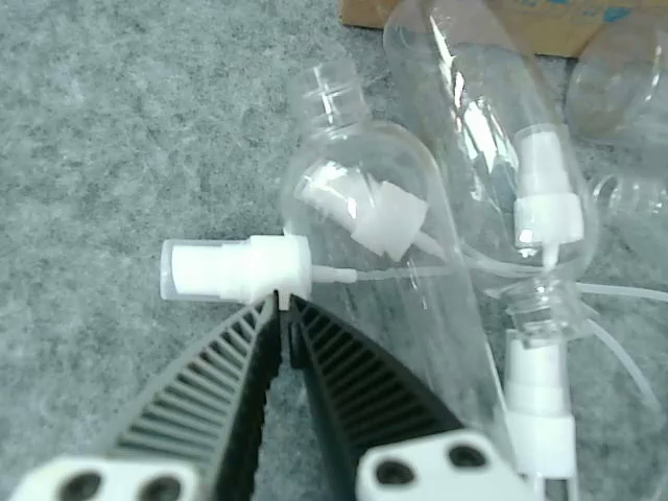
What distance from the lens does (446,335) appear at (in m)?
0.157

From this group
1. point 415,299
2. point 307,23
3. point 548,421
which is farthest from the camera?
point 307,23

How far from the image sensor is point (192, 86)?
0.567ft

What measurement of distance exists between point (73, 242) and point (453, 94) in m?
0.134

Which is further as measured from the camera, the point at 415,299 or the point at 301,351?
the point at 415,299

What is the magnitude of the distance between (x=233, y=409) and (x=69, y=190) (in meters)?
0.108

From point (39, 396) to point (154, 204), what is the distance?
6.7cm

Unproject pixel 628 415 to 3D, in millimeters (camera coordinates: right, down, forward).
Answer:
(102, 56, 162)

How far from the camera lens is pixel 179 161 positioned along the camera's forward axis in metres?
0.164

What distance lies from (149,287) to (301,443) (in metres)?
0.068

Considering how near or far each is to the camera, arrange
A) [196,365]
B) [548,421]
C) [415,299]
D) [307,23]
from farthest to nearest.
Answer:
1. [307,23]
2. [415,299]
3. [548,421]
4. [196,365]

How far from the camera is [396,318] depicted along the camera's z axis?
15.7cm

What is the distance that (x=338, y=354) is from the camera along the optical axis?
0.105 meters

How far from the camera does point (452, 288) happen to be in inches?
6.27

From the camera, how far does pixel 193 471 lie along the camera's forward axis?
72mm

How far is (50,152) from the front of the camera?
6.26 inches

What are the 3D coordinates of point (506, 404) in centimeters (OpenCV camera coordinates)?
(5.5, 4.7, 14.7)

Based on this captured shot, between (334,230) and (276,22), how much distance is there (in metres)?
0.092

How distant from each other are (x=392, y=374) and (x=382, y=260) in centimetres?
6.1

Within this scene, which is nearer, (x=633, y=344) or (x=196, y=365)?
(x=196, y=365)

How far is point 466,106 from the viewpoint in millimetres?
159

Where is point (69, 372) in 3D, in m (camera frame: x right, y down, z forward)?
(-0.079, 0.036, 0.142)

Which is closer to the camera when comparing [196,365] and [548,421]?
[196,365]
